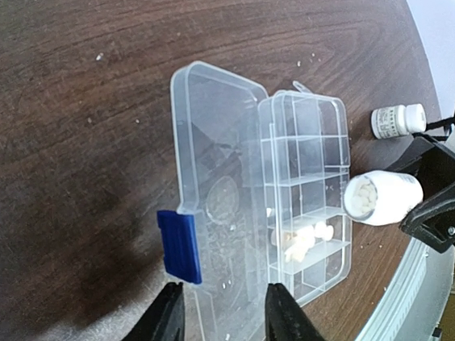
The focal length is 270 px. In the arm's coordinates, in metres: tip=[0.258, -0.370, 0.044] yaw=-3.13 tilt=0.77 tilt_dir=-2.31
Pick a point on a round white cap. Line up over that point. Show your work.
Round white cap: at (415, 111)
Going straight down, the gripper lands at: (184, 271)
Offset right in the picture ≈ 0.193 m
Offset up in the picture ≈ 0.105 m
Picture right, in the arm's axes = (cos(yaw), sin(yaw)) = (cos(-3.13), sin(-3.13)) = (-1.000, -0.012)
Picture up, in the arm's axes = (-sin(yaw), cos(yaw)) = (0.012, -1.000)
Move = offset right · picture right + offset up · picture up = 0.193 · (-1.000, -0.012) + 0.105 · (0.012, -1.000) = (-0.192, -0.107) m
Target = tip + move = (0.258, -0.370) + (-0.192, -0.107) = (0.066, -0.477) m
Length of the move = √((-0.192)² + (-0.107)²) = 0.220 m
Lined up to begin with (within 0.02 m)? 0.220 ≥ 0.02, so no
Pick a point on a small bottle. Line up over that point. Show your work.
Small bottle: at (395, 121)
Going straight down, the gripper lands at: (184, 271)
Offset right in the picture ≈ 0.188 m
Offset up in the picture ≈ 0.098 m
Picture right, in the arm's axes = (cos(yaw), sin(yaw)) = (cos(-3.13), sin(-3.13)) = (-1.000, -0.012)
Picture up, in the arm's axes = (-sin(yaw), cos(yaw)) = (0.012, -1.000)
Move = offset right · picture right + offset up · picture up = 0.188 · (-1.000, -0.012) + 0.098 · (0.012, -1.000) = (-0.187, -0.100) m
Target = tip + move = (0.258, -0.370) + (-0.187, -0.100) = (0.071, -0.470) m
Length of the move = √((-0.187)² + (-0.100)²) = 0.212 m
Lined up to begin with (within 0.02 m)? 0.212 ≥ 0.02, so no
